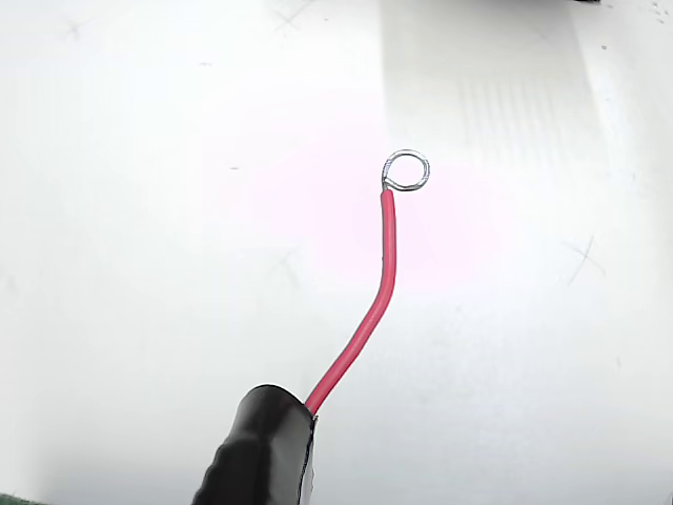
### Depth comparison between the spot at pixel 270,46 and the spot at pixel 184,390: which is farther?
A. the spot at pixel 184,390
B. the spot at pixel 270,46
B

### The spot at pixel 406,236: more than 12 cm from the lens or not?
A. Yes
B. No
A

### Along the viewing direction, how far away is the spot at pixel 527,228?
A. 25.7 cm
B. 48.7 cm
C. 13.5 cm
A

### Work out how far the spot at pixel 230,222 is from the camera's viewpoint.
A. 25.9 cm
B. 36.4 cm
A

### Could you tell me how far apart the spot at pixel 527,228 and the spot at pixel 270,46 really are?
A. 7.2 cm
B. 3.9 cm
C. 13.3 cm
C

### Is the spot at pixel 36,220 nearer than 40 cm to the camera or not?
A. Yes
B. No
A

### Please compute the straight-line distance between the spot at pixel 230,222 and the spot at pixel 406,236.
A. 3.6 cm
B. 6.3 cm
B

### Estimate the distance from the camera to the spot at pixel 379,378.
A. 46.5 cm
B. 11.6 cm
C. 23.3 cm
C

